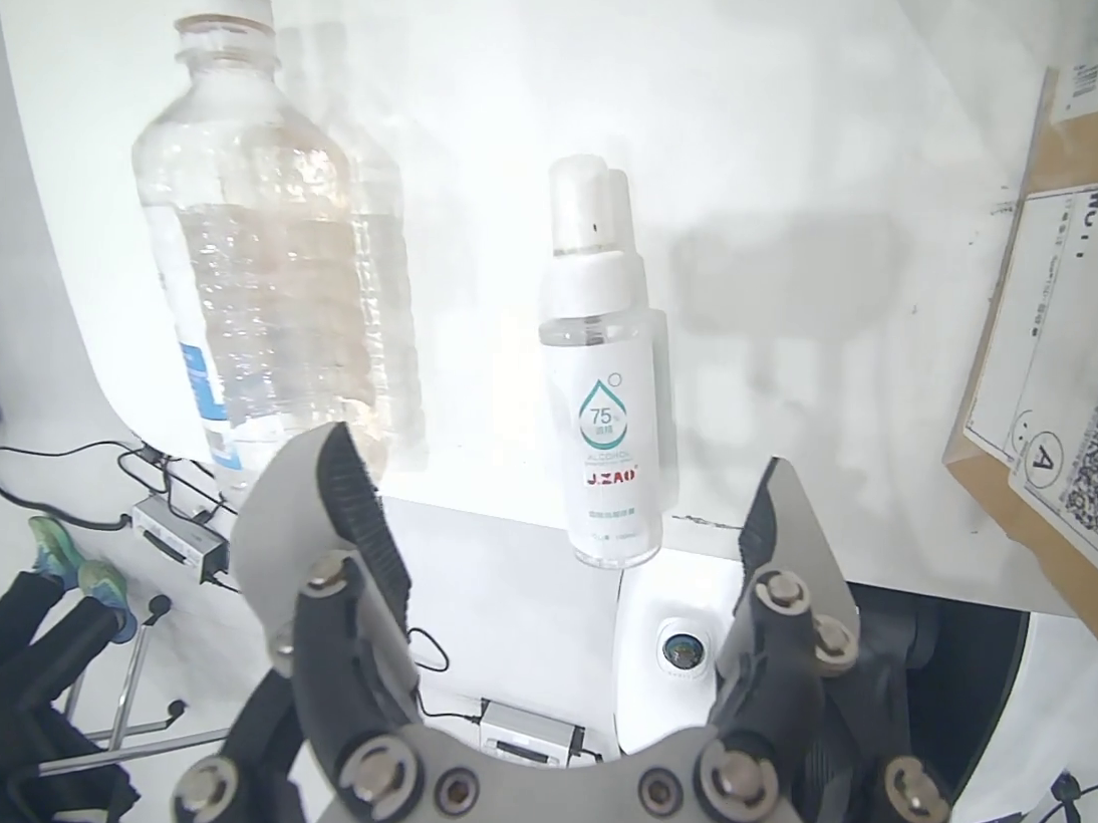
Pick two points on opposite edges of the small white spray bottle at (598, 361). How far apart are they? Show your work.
Real size ≈ 3.5 cm
Edges: (545, 364), (654, 359)
Apparent size = √((654 - 545)² + (364 - 359)²) = 109 px
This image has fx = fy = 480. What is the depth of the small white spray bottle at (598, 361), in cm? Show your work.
Depth = focal length · real size / apparent size = 480 · 3.5 / 109 = 15.4 cm
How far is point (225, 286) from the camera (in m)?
0.154
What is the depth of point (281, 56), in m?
0.172
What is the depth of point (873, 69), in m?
0.132
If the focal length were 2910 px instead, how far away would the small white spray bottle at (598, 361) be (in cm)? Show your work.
Depth = focal length · real size / apparent size = 2910 · 3.5 / 109 = 93.4 cm
